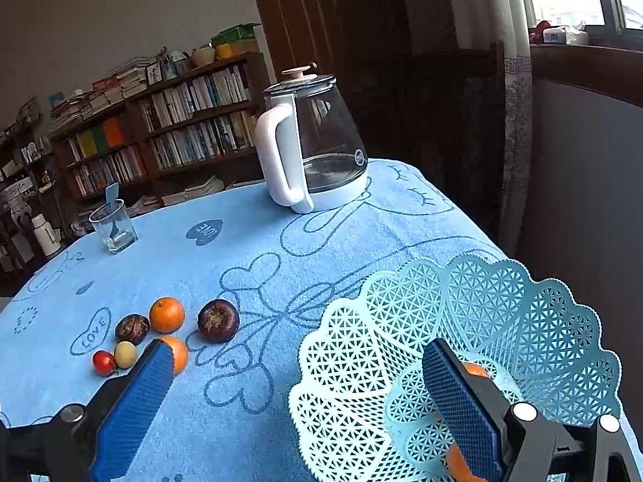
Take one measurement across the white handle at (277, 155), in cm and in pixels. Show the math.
Real span ≈ 13.2 cm
Edge pixels: (272, 107), (284, 206)
Span in the image = √((284 − 272)² + (206 − 107)²) = 100 px
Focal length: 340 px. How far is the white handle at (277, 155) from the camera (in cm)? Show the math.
Distance = focal length × real span ÷ span in the image = 340 × 13.2 ÷ 100 = 44.9 cm
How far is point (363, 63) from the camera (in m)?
1.626
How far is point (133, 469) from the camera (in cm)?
20.4
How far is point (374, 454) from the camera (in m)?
0.182
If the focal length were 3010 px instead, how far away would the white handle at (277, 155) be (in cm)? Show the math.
Distance = focal length × real span ÷ span in the image = 3010 × 13.2 ÷ 100 = 397.3 cm
